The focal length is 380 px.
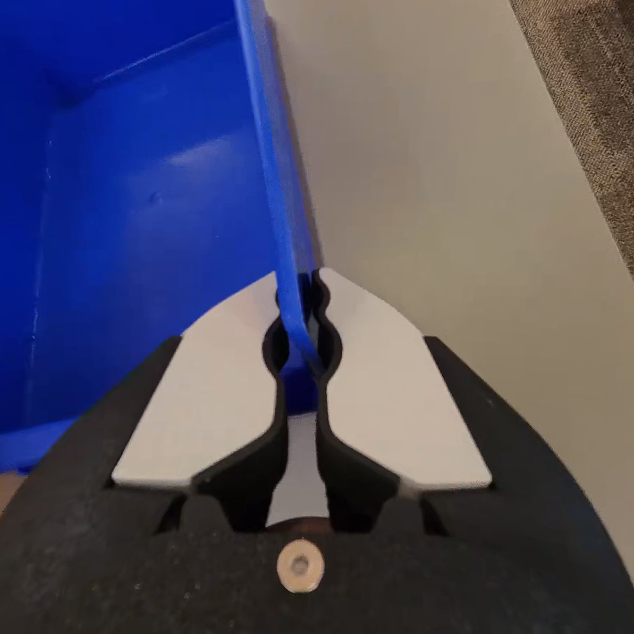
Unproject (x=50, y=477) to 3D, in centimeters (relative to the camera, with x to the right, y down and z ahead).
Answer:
(-4.4, 2.6, 6.3)

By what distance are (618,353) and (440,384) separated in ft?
0.38

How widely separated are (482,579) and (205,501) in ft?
0.13

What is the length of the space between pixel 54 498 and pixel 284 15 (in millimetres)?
307

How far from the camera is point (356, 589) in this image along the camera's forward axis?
0.160ft

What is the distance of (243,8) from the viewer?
120 mm

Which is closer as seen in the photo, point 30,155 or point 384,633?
point 384,633

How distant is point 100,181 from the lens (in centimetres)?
25.5

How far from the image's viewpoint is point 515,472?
0.07 meters

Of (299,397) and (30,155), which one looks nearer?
(299,397)

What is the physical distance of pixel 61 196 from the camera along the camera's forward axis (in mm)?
261

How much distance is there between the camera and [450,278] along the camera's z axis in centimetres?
18.0

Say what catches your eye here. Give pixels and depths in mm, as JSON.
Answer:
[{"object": "grey table", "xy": [416, 95], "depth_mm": 210}]

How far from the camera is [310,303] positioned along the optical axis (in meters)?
0.12

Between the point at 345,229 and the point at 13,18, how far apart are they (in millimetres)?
267

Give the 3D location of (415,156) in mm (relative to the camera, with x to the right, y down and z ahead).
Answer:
(52, -87, 201)

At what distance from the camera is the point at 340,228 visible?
0.20 metres

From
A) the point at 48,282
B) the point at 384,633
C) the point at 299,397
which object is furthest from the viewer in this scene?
the point at 48,282
